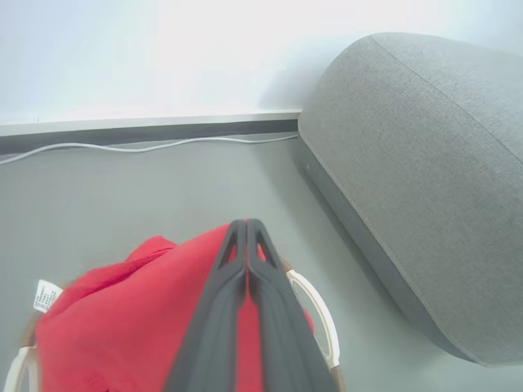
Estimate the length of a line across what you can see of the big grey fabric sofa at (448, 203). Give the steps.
True span ≈ 52.0 cm
Opposite edges: (448, 40), (448, 352)
Span in pixels = 352 - 40 = 312 px
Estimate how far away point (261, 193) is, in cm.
62.1
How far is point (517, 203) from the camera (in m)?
0.29
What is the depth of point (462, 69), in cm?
38.4
